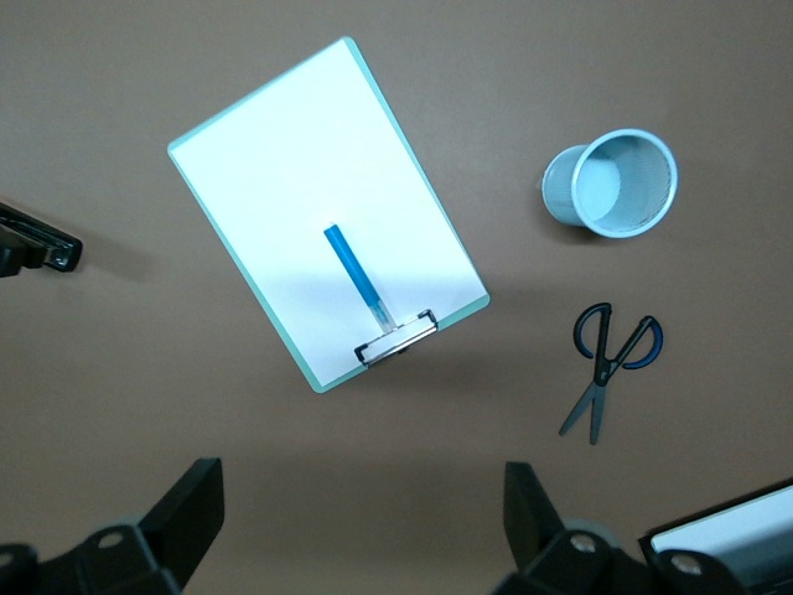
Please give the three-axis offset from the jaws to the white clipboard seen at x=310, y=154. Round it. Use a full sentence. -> That's 0.08 metres to the left, 0.17 metres up and 0.35 metres forward.
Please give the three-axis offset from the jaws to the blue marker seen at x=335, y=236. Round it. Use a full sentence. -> That's 0.05 metres to the left, 0.09 metres up and 0.35 metres forward.
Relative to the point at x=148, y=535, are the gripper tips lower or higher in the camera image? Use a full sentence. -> The gripper tips are higher in the camera image.
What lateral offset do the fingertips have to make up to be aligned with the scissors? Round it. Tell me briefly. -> It comes to 0.24 metres to the right.
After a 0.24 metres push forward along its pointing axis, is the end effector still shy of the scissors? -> Yes.
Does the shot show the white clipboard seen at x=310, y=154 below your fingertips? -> No.
